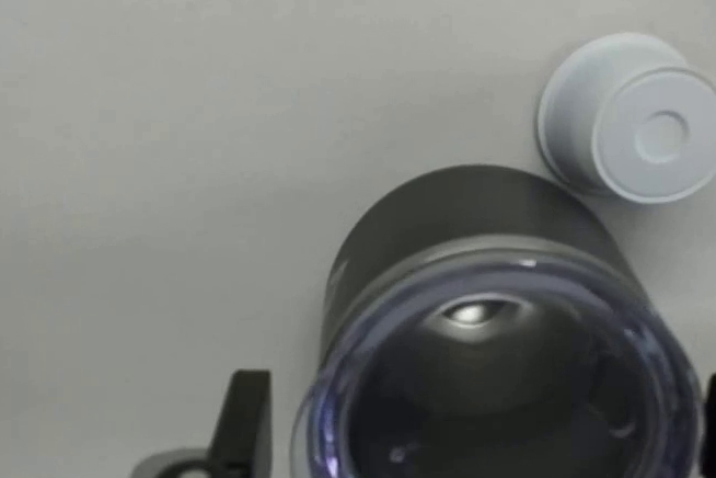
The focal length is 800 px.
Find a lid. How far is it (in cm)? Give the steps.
Location: (663, 129)
Edges: (647, 73), (678, 198)
Apparent size = √((678 - 647)² + (198 - 73)²) = 129 px
Real size ≈ 3.5 cm
Distance from the camera = focal length · real size / apparent size = 800 · 3.5 / 129 = 21.7 cm
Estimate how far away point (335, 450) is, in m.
0.18
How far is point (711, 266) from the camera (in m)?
0.27
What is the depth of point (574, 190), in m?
0.26
